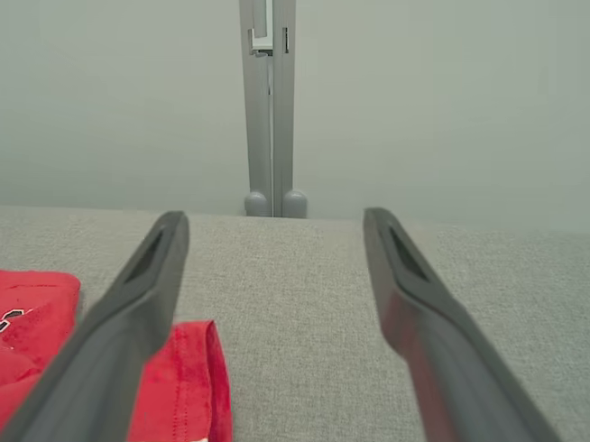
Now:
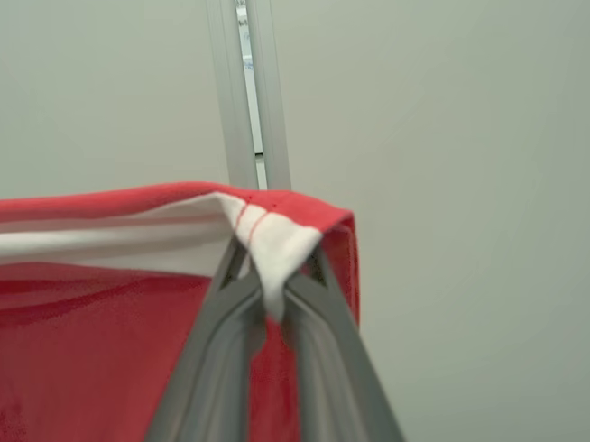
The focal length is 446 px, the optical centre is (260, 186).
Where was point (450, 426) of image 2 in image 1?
[423, 105]
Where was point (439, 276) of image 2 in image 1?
out of view
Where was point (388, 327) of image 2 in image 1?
[382, 1]
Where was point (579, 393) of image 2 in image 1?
[549, 80]
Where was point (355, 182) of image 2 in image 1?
out of view
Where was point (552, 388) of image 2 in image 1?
[526, 73]
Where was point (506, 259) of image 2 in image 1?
out of view
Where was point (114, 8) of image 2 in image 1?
out of view
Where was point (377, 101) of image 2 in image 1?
out of view
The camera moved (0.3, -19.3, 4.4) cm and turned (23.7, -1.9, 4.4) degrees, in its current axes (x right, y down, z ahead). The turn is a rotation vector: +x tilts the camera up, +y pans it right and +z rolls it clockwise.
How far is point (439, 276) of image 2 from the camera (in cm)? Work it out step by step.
Same point in image 1: out of view, so can't triangulate
Estimated depth ~ 58.4 cm
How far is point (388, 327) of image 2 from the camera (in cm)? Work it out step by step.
Same point in image 1: (382, 1)
Lens distortion: small
Corrected for the turn = (382, 1) rotated by (-23.7, 1.9, -4.4) degrees = (381, 186)
Parallax in y = 186 - 327 = -141 px
Pixels from centre = 186 - 186 = 0 px
Depth = (focal length * move down - pixels from centre * move ahead) / parallax = (446 * (-19.3) - 0 * 4.4) / (-141) = (-8607.8 - 0) / (-141) = -8607.8 / (-141) = 61.0 cm
